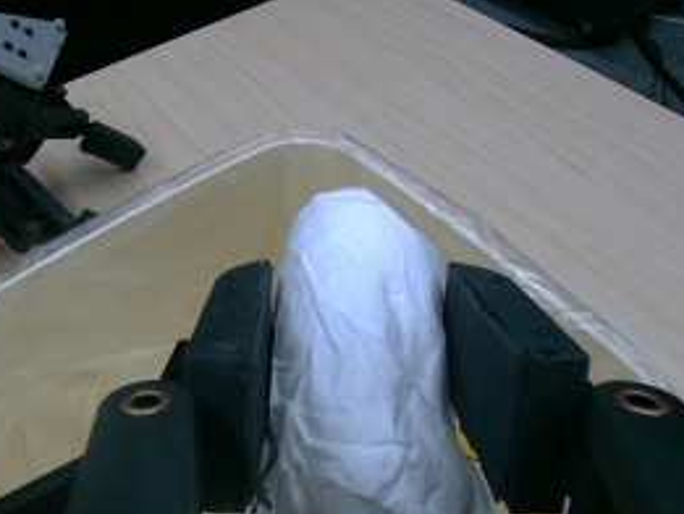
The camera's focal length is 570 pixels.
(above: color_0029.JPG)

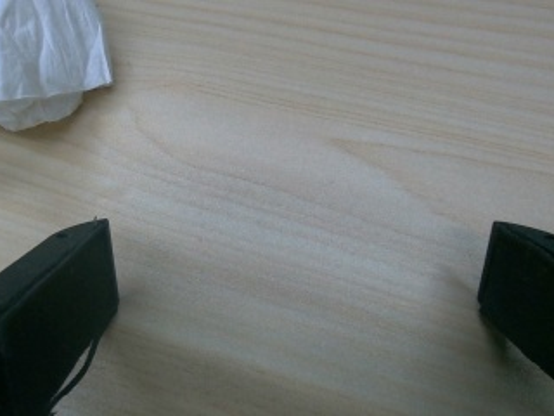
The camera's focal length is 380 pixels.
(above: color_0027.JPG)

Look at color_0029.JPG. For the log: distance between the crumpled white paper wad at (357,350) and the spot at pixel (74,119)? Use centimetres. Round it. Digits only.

34

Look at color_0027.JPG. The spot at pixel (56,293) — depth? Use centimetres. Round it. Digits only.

6

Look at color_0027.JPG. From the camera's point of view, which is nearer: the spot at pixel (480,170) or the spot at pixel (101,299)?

spot at pixel (101,299)

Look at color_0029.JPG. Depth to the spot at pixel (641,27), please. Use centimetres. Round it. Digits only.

181

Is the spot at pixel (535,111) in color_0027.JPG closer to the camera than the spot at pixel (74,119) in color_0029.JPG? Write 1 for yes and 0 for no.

1

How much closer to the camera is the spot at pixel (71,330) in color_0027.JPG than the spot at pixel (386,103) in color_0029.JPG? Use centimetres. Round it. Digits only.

39

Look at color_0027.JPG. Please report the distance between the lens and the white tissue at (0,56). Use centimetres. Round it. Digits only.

9

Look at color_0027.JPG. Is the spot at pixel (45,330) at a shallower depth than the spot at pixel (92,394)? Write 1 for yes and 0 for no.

1

